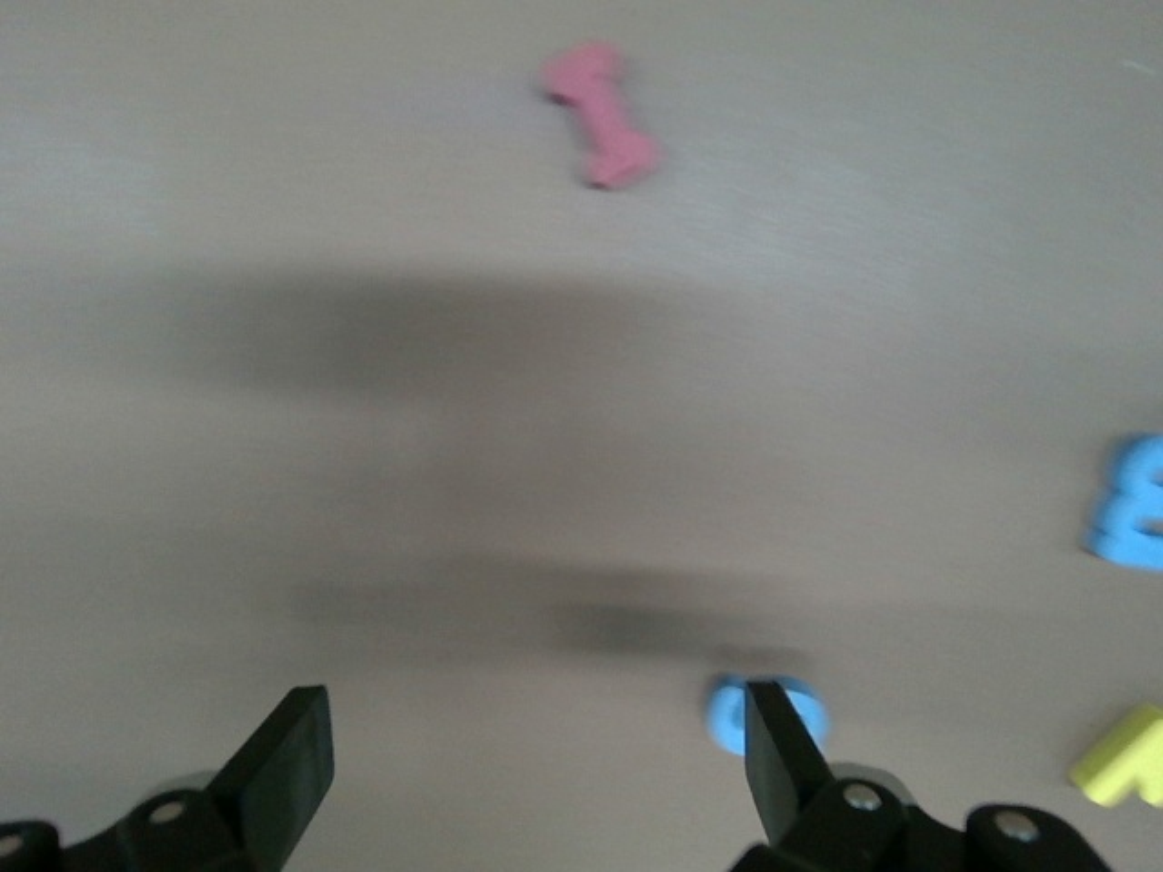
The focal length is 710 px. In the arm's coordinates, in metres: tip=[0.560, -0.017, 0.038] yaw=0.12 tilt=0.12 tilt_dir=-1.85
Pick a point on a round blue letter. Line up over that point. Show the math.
Round blue letter: at (727, 700)
Spot straight below the gripper: (554, 607)
Error right in the image: about 0.052 m
Error up in the image: about -0.030 m
Image right, in the arm's axes = (cos(yaw), sin(yaw)) = (cos(0.12), sin(0.12)) = (0.993, 0.120)
Image up, in the arm's axes = (-sin(yaw), cos(yaw)) = (-0.120, 0.993)
Move = error right * image right + error up * image up = 0.052 * (0.993, 0.120) + (-0.030) * (-0.120, 0.993) = (0.055, -0.024) m
Target = tip + move = (0.560, -0.017) + (0.055, -0.024) = (0.615, -0.041) m
Distance to move = sqrt(0.055^2 + (-0.024)^2) = 0.060 m
Lined up to begin with (within 0.02 m)? 0.060 >= 0.02, so no
